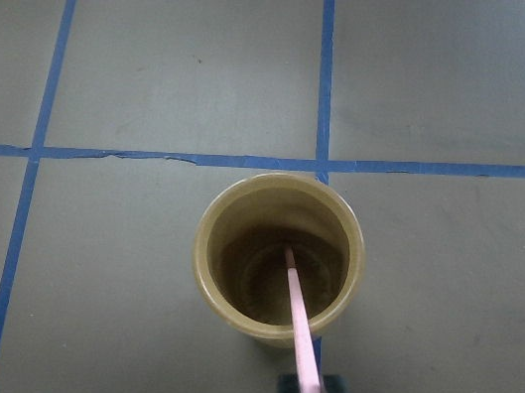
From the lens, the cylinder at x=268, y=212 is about 25.6 cm away.
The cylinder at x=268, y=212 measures 8.1 cm across.
